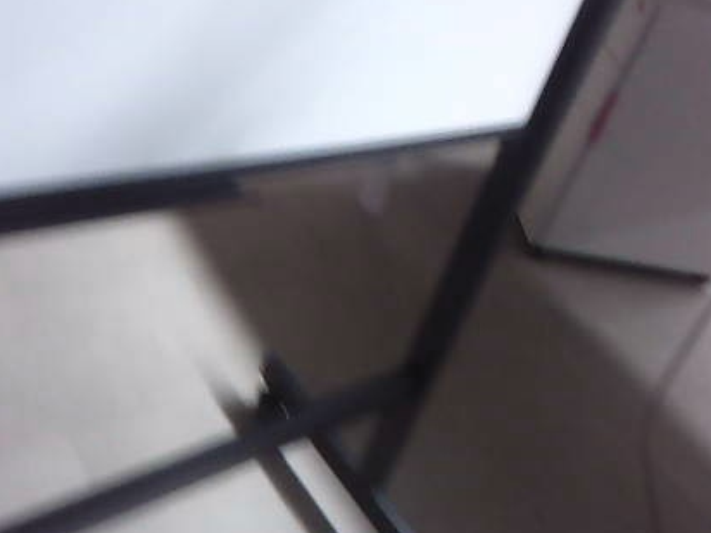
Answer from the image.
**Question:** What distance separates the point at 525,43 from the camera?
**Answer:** Around 664 mm.

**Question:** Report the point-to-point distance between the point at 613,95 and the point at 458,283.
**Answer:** They're about 900 mm apart.

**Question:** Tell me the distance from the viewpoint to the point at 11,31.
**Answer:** Roughly 395 mm from the viewpoint.

